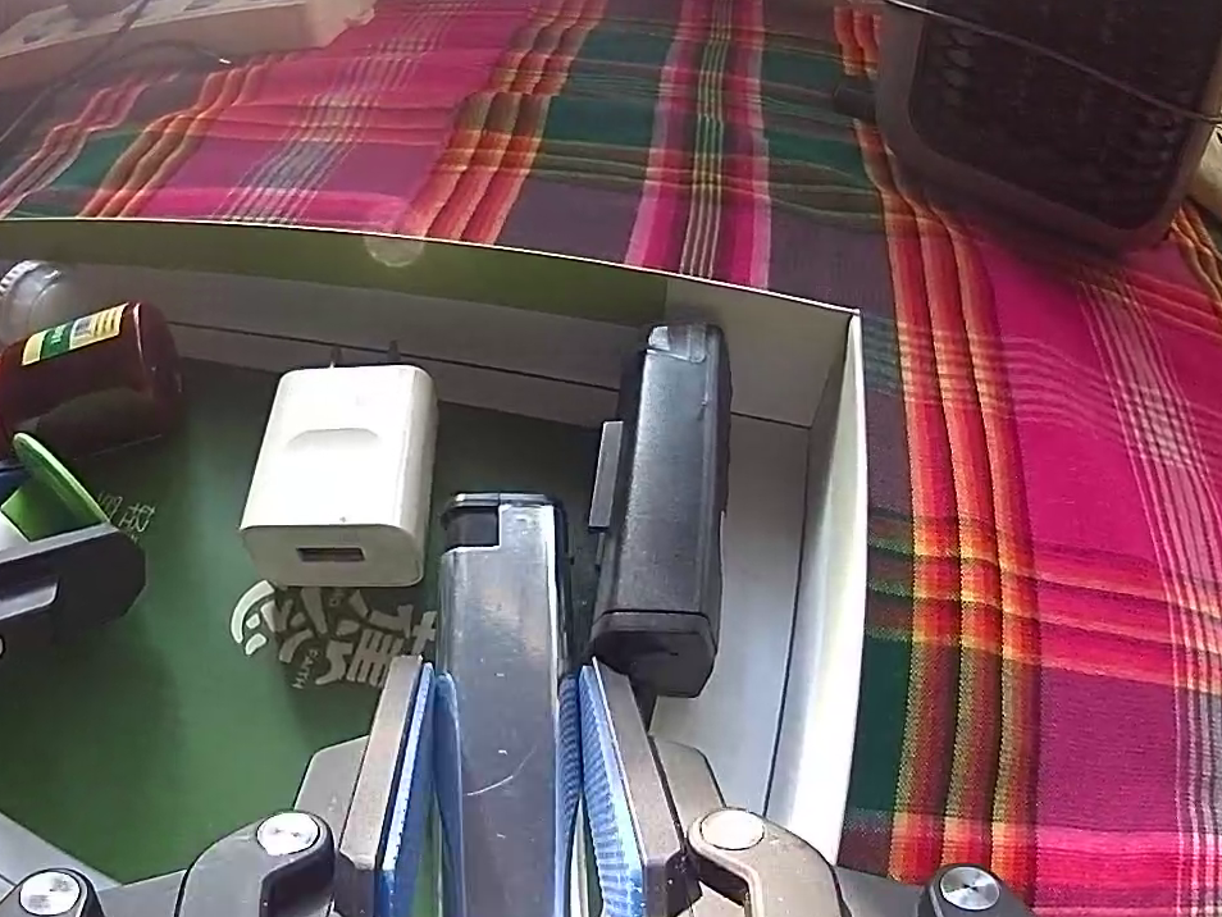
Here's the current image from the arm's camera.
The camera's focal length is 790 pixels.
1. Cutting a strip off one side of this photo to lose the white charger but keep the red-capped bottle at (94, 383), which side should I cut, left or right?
right
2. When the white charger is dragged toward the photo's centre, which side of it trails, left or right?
left
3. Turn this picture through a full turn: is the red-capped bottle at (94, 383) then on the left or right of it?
left
